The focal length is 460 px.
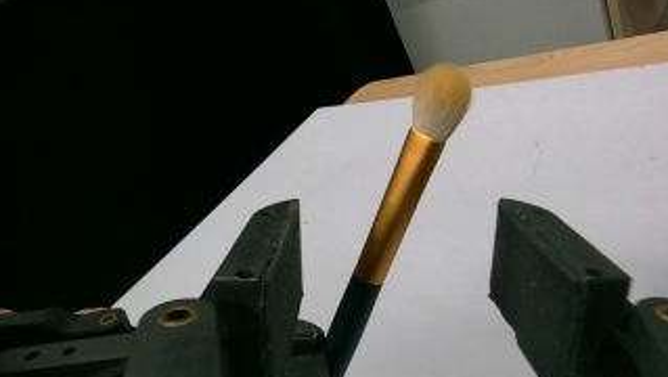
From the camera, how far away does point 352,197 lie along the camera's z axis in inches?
16.30

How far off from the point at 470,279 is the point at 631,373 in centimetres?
21.2

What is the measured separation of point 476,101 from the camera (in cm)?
43.7

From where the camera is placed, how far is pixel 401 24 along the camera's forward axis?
1717mm

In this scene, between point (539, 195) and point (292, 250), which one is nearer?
point (292, 250)

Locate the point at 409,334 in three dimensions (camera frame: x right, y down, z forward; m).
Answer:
(0.044, 0.085, 0.260)

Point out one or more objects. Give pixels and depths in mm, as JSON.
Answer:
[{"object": "makeup brush", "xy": [398, 202], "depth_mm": 97}]

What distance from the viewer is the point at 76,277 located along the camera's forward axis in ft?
3.84

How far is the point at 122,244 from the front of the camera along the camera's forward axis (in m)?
1.24

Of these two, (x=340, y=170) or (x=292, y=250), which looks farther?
(x=340, y=170)

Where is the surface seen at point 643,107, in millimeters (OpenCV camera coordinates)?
(217, -57, 308)

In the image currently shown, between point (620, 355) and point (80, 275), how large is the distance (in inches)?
51.94

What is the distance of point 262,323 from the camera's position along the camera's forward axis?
7.3cm

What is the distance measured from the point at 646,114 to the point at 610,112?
2.5 cm

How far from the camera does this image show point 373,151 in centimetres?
46.3

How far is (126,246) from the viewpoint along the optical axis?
1253mm

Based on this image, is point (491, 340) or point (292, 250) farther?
point (491, 340)

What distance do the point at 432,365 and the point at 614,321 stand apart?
183 millimetres
